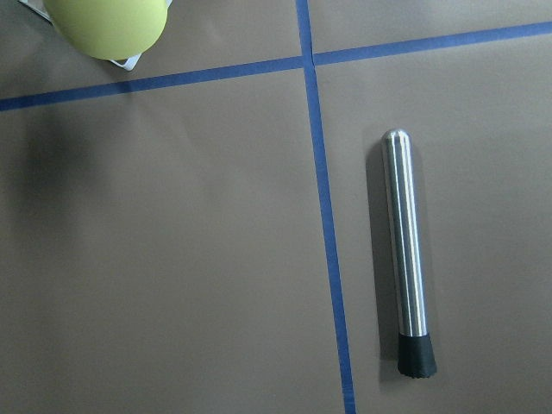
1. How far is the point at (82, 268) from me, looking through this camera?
The range from the camera to the point at (82, 268) is 36.2 cm.
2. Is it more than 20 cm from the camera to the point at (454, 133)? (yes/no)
Yes
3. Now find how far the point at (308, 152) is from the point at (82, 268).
The real-world distance between the point at (82, 268) and the point at (308, 152) is approximately 22.8 cm.
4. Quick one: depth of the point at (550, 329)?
From the viewpoint of this photo, the point at (550, 329) is 35.4 cm away.
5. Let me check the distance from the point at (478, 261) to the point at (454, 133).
The distance from the point at (478, 261) to the point at (454, 133) is 11.4 cm.
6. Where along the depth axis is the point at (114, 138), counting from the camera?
From the lens, the point at (114, 138) is about 35.1 cm away.
